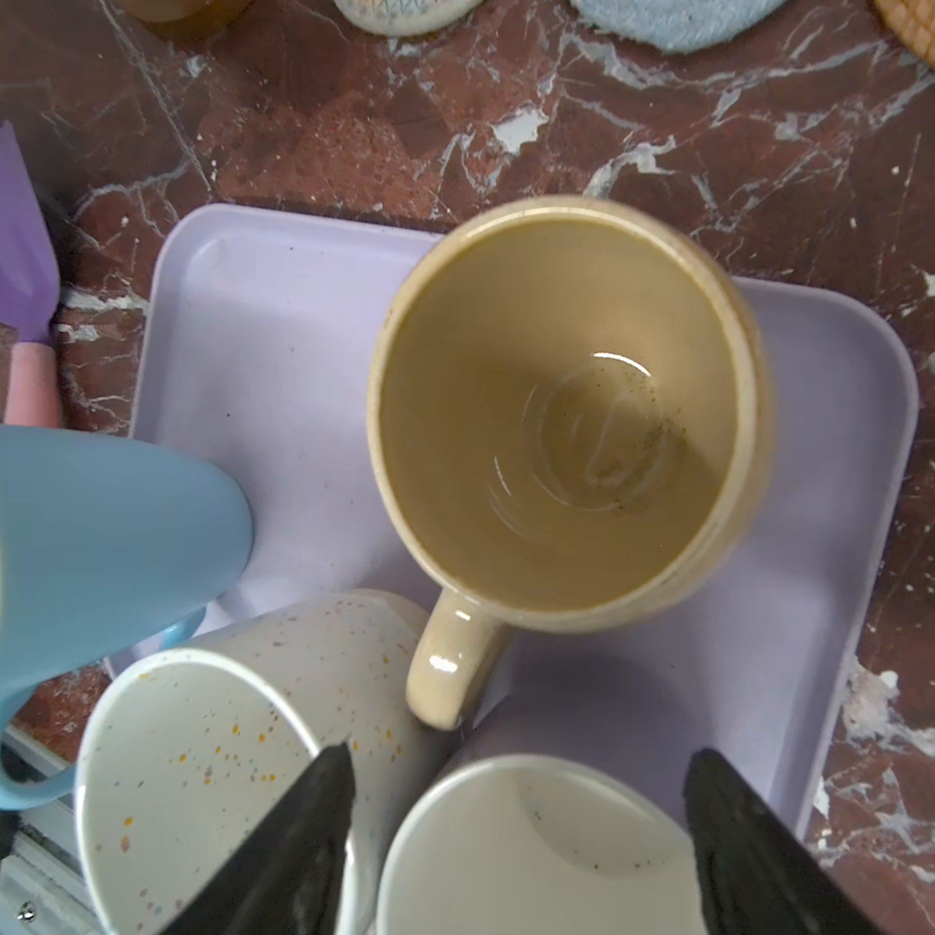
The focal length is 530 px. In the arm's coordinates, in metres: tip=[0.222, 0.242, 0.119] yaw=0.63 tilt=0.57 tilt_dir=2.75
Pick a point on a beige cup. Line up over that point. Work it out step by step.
Beige cup: pixel (569, 420)
Spot straight below the gripper: (599, 617)
Gap right in the picture ≈ -0.008 m
Gap up in the picture ≈ 0.069 m
Picture right, in the arm's axes = (cos(yaw), sin(yaw)) = (cos(0.63), sin(0.63)) = (0.808, 0.589)
Picture up, in the arm's axes = (-sin(yaw), cos(yaw)) = (-0.589, 0.808)
Move = gap right · picture right + gap up · picture up = -0.008 · (0.808, 0.589) + 0.069 · (-0.589, 0.808) = (-0.047, 0.051) m
Goal = tip + move = (0.222, 0.242) + (-0.047, 0.051) = (0.175, 0.293) m
Length of the move = √((-0.047)² + 0.051²) = 0.069 m
Lined up before moving (within 0.02 m)? 0.069 ≥ 0.02, so no
